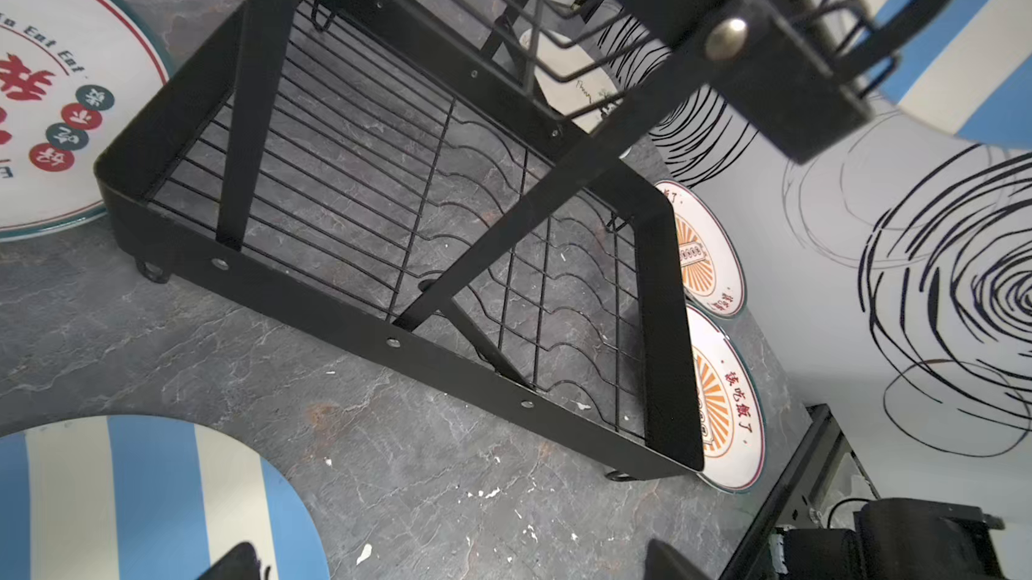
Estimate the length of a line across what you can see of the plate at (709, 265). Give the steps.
Actual size ~ 18.8 cm
Edges: (687, 188), (724, 316)
Size in pixels = sqrt((724 - 687)**2 + (316 - 188)**2) = 133 px
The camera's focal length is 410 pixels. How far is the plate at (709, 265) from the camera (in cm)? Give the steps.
Depth = focal length * actual size / size in pixels = 410 * 18.8 / 133 = 58.0 cm
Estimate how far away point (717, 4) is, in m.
0.093
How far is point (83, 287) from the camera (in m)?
0.222
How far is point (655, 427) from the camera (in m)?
0.366
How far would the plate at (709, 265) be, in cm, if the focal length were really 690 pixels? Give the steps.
Depth = focal length * actual size / size in pixels = 690 * 18.8 / 133 = 97.5 cm
